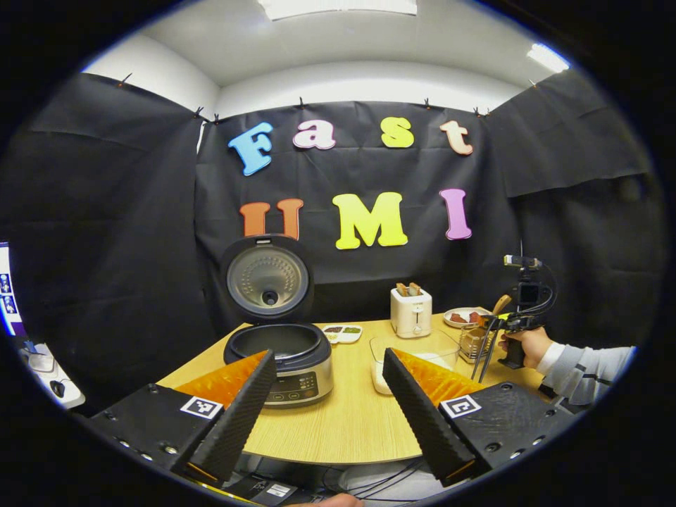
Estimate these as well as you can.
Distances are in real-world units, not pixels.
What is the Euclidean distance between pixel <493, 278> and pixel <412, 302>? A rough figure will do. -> Looks like 53 cm.
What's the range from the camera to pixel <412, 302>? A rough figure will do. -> Somewhere near 65 cm.
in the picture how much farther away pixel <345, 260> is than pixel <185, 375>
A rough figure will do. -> It's 56 cm farther away.
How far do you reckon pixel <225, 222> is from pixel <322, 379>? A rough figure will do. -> ~91 cm
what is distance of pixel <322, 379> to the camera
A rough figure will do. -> It's roughly 34 cm from the lens.
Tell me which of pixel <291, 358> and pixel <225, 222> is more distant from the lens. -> Pixel <225, 222> is more distant.
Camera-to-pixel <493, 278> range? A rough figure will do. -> The depth is 85 cm.
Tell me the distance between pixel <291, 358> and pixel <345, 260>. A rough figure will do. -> Roughly 66 cm in a straight line.
